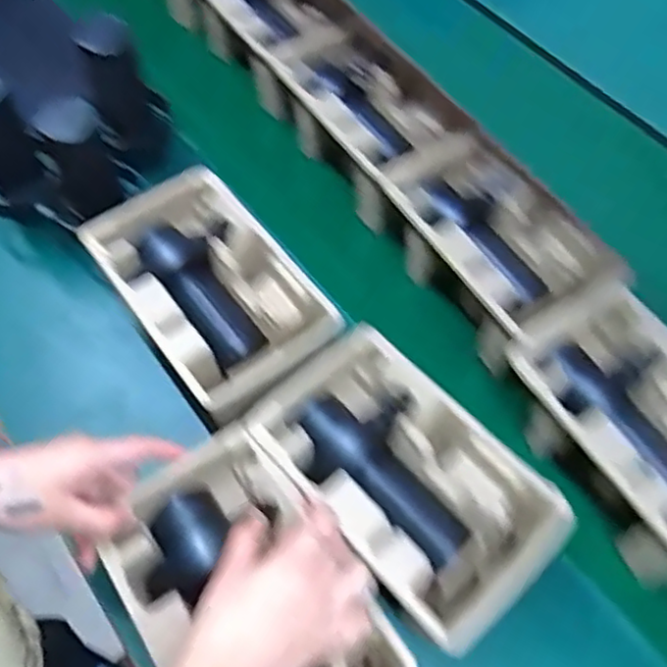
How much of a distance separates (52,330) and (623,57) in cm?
108.0

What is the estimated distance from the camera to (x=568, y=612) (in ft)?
1.86

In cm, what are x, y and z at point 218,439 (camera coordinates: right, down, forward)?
(-9.1, 8.4, 52.3)

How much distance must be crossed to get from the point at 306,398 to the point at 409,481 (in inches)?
4.45

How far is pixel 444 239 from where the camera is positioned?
0.64 metres

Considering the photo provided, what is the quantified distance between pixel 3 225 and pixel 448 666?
0.65 metres

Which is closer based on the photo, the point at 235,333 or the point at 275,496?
the point at 275,496

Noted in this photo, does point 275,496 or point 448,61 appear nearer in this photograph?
point 275,496

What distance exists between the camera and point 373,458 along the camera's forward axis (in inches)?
21.73

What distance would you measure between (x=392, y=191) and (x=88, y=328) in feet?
1.17

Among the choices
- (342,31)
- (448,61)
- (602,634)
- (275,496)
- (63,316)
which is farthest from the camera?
(448,61)

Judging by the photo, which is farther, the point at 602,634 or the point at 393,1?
the point at 393,1

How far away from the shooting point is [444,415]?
0.54 meters

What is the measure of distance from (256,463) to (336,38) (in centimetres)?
56.3

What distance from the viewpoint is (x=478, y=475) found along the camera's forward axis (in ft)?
1.76

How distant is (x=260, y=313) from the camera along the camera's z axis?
60.9 centimetres

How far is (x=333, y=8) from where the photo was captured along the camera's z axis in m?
0.83

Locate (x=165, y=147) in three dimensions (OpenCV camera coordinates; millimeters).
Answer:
(-204, -226, 803)

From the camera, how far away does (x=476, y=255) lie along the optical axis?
627 millimetres

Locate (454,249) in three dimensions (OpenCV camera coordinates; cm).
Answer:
(11.6, -8.0, 63.1)

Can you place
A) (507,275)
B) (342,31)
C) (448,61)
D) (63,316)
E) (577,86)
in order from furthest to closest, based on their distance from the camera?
(448,61), (577,86), (342,31), (63,316), (507,275)

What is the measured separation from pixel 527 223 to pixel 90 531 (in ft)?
1.61

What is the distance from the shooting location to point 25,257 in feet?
2.43
